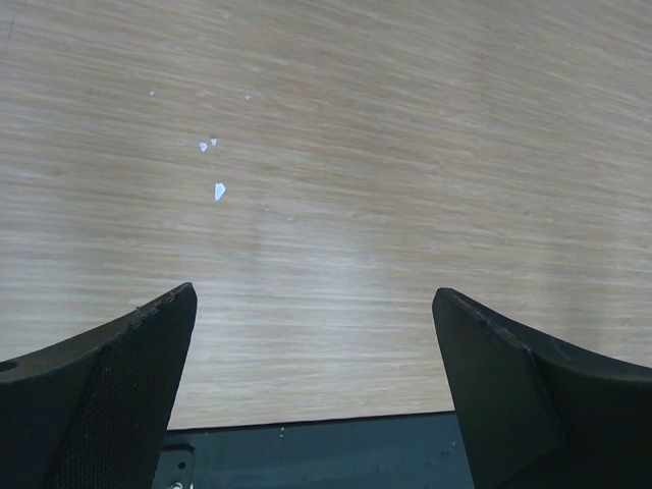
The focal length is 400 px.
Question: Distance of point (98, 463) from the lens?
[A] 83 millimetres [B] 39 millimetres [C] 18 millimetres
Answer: A

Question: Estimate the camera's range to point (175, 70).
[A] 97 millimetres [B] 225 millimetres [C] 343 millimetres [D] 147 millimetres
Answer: C

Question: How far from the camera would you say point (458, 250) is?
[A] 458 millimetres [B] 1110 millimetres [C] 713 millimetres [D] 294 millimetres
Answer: A

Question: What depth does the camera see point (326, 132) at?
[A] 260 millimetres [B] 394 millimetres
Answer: B

